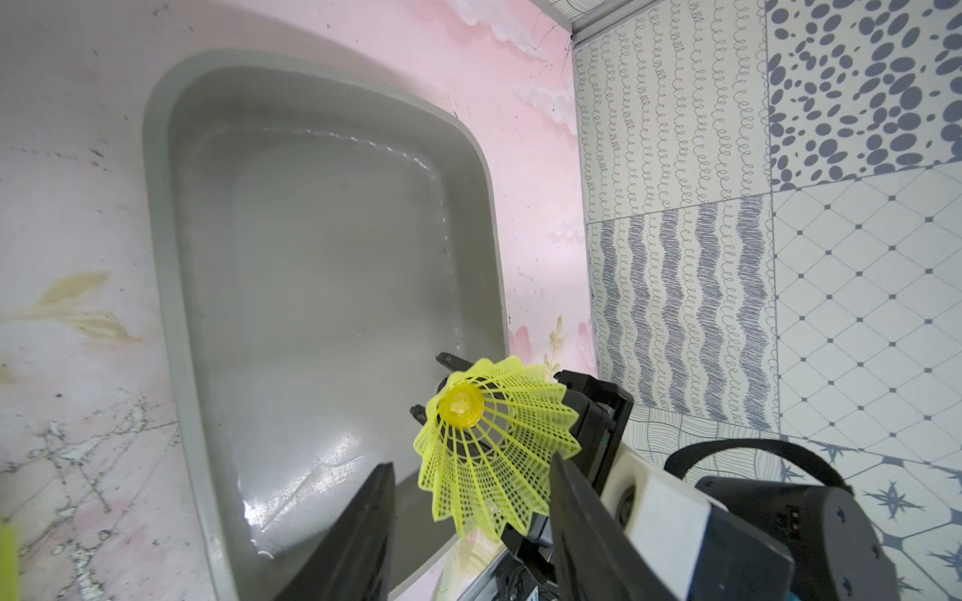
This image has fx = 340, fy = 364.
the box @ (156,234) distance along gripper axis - 0.09 metres
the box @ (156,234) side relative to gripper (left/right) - left
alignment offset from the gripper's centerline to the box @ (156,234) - left 0.15 metres / up 0.04 metres
